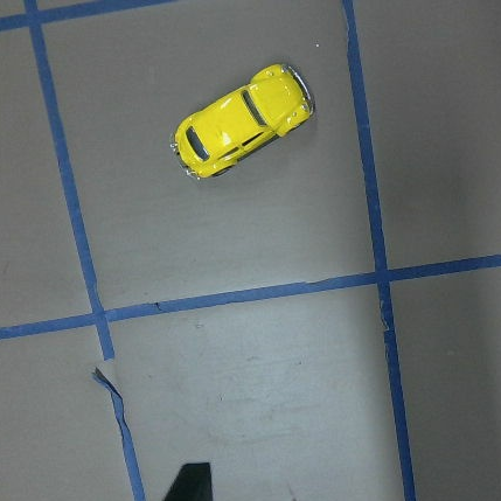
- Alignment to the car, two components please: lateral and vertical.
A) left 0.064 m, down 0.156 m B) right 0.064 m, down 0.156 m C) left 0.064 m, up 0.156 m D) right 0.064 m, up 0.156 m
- C) left 0.064 m, up 0.156 m
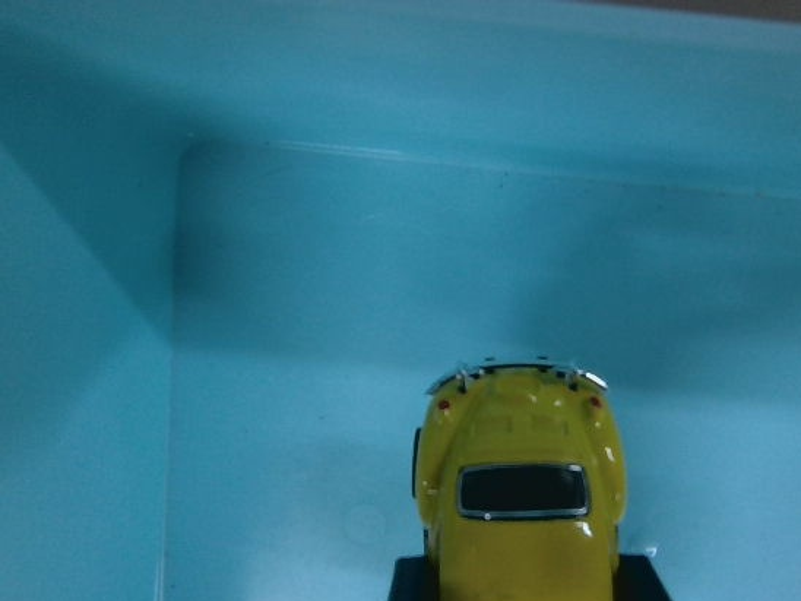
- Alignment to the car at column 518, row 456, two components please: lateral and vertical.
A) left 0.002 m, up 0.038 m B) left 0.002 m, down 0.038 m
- A) left 0.002 m, up 0.038 m
